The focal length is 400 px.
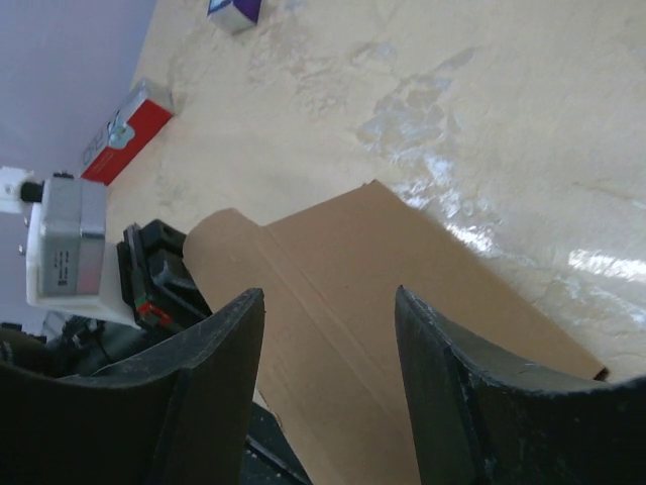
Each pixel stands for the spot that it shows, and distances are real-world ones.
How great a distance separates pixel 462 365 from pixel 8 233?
72.3cm

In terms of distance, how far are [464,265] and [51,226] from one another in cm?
22.1

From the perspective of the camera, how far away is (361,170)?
35.0 centimetres

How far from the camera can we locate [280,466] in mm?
340

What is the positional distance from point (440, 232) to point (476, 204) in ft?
0.125

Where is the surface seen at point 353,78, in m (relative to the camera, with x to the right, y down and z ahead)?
(0.021, -0.161, 0.374)

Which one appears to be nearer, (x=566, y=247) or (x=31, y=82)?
(x=566, y=247)

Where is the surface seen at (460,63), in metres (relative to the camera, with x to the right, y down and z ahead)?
(0.103, -0.147, 0.313)

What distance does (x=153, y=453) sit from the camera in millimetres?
61

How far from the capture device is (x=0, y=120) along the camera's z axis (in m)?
0.558

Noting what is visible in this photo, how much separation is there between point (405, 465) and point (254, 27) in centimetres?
50.0

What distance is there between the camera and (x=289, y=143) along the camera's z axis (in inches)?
16.10

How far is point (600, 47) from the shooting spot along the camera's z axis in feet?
0.844

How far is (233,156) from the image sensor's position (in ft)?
1.501

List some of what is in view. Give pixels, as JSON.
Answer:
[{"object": "broad brown panel", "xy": [354, 294]}]

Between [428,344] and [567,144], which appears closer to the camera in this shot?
[428,344]

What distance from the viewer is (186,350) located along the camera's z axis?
86mm

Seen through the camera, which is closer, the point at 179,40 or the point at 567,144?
the point at 567,144
